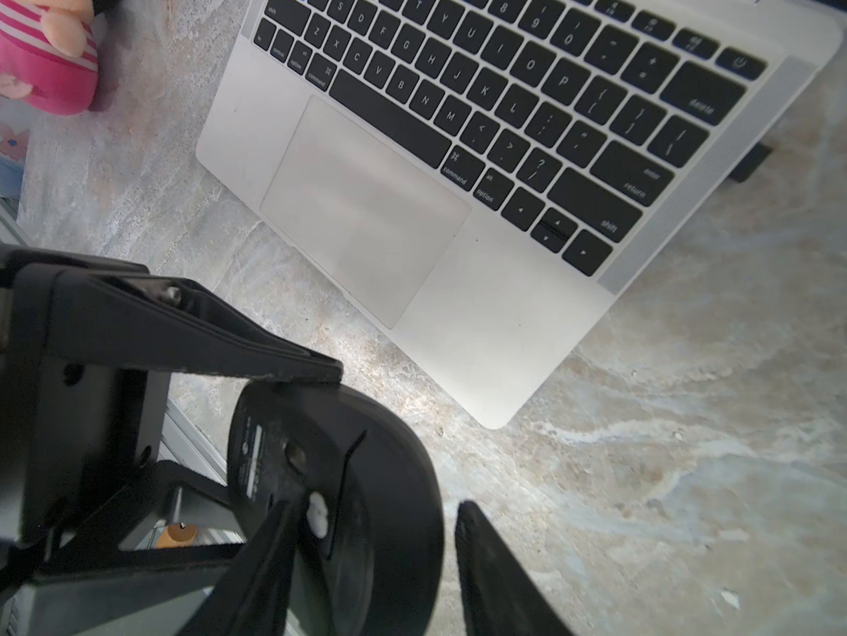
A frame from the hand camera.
- My fingers vs the tiny dark stub @ (748,162): how far apart, left to right?
- right 16.5 cm
- Sideways distance, fingertips to the black mouse @ (378,468)?
- left 0.1 cm
- Which direction along the image's vertical axis must the gripper shift to point at the tiny dark stub @ (748,162)?
- up
- How far should I advance the hand so its fingertips are level with the tiny dark stub @ (748,162)?
- 11.1 cm
